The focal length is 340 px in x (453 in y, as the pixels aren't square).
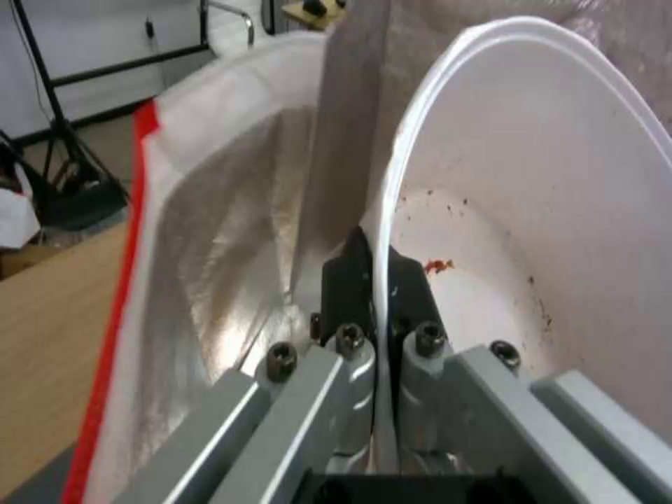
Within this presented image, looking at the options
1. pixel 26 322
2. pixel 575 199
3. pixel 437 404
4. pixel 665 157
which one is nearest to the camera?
pixel 437 404

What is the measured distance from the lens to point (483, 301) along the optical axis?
0.223 m

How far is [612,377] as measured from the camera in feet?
0.698

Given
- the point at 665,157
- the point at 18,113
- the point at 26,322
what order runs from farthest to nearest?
1. the point at 18,113
2. the point at 26,322
3. the point at 665,157

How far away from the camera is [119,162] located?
6.800ft

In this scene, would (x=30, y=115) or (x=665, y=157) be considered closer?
(x=665, y=157)

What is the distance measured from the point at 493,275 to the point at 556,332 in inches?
2.05

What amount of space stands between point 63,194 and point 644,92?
2103 millimetres

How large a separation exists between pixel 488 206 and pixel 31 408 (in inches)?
18.01

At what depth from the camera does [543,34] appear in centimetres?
16.6

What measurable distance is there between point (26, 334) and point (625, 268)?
0.584 metres

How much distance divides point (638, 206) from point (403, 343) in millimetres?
196

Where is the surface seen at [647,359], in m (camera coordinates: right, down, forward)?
(0.188, 0.048, 0.201)

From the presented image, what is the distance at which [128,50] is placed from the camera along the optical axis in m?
2.325

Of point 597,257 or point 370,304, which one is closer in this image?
point 370,304

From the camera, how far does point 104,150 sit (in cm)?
214.6

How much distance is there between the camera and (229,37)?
1.844 m

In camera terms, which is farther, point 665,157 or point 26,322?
point 26,322

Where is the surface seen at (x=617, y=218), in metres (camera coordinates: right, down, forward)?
(0.176, -0.016, 0.208)

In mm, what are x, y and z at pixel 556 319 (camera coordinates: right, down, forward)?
(152, 35, 231)

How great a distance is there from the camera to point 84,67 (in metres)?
2.175

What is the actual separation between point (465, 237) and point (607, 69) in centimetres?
10.0

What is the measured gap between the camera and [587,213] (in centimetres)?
21.6
